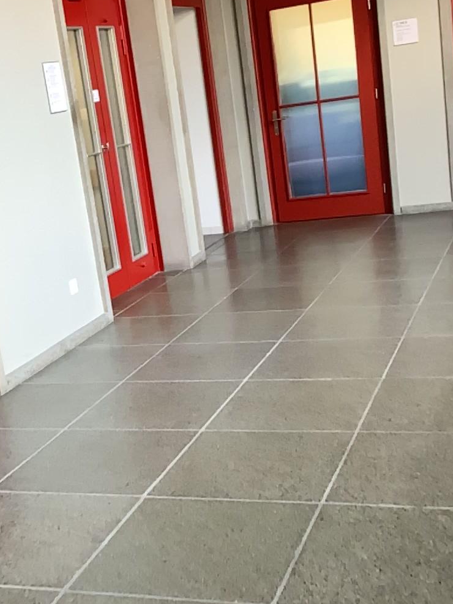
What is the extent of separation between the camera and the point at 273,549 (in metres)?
3.18

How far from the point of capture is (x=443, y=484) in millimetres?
3500

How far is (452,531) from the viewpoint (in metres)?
3.16

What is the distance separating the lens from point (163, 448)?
4.16 metres

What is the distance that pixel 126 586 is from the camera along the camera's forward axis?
9.99 feet

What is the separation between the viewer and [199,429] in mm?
4313

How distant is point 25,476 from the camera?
158 inches

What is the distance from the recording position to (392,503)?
134 inches
